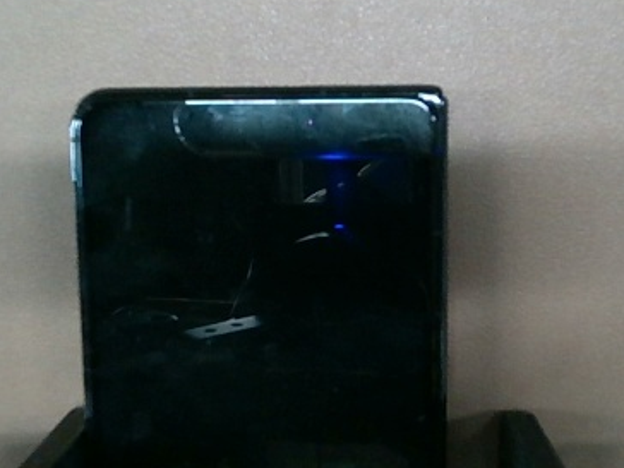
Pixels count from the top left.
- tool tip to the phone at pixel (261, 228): 7.3 centimeters
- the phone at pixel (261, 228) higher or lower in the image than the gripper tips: higher
